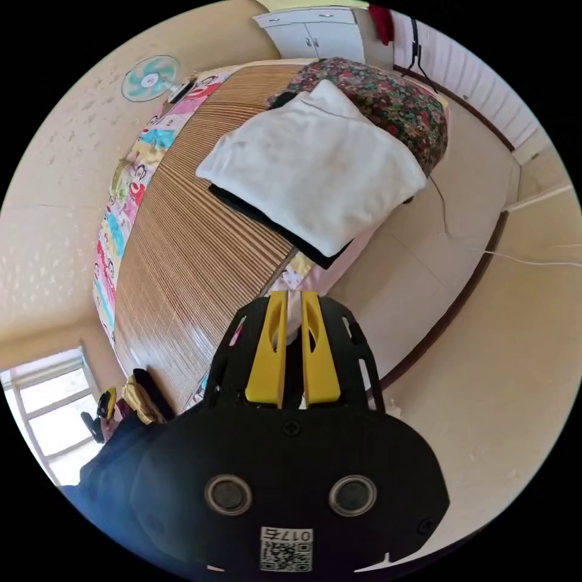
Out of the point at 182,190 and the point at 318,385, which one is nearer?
the point at 318,385

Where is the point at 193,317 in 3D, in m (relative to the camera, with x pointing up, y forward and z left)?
(-0.055, 0.419, 0.265)

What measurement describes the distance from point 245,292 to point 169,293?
1.003ft

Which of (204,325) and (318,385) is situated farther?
(204,325)

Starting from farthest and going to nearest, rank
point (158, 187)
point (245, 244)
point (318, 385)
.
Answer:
point (158, 187) > point (245, 244) > point (318, 385)

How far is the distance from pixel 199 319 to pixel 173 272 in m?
0.178

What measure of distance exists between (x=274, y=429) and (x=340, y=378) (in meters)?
0.034

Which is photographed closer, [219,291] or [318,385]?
[318,385]

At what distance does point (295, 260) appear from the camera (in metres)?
0.345

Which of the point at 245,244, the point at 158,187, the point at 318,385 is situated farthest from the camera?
the point at 158,187

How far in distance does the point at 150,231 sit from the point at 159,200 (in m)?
0.128

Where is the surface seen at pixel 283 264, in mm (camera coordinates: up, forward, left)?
(65, 340, 15)

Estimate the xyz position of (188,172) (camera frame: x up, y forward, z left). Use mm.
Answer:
(408, 411, 335)

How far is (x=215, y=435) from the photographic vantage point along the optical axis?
0.041 m

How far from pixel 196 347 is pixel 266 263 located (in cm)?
31.5

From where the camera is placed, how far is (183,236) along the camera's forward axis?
0.418 meters

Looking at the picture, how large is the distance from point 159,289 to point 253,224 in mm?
420

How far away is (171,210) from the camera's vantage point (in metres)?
0.443

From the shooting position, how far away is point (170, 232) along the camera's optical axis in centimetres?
44.6

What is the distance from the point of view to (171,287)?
45.4cm

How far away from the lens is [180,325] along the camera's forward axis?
0.442 meters

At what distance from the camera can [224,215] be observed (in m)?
0.364

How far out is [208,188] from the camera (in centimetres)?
37.5
